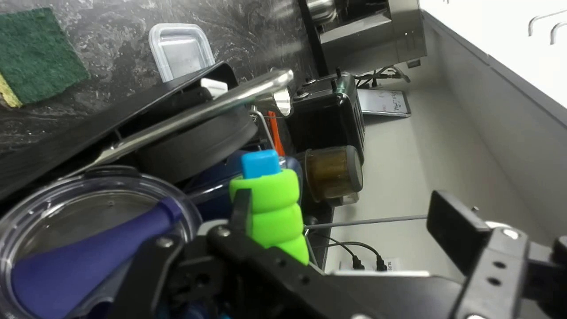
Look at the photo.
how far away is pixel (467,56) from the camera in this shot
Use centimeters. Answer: 75.6 cm.
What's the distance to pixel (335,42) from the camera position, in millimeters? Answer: 1534 mm.
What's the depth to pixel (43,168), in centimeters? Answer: 14.0 cm.
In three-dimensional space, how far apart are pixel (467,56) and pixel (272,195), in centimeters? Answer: 77.7 cm.
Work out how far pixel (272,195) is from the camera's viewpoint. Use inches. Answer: 6.5 in.
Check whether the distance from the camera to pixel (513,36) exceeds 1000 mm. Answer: No.
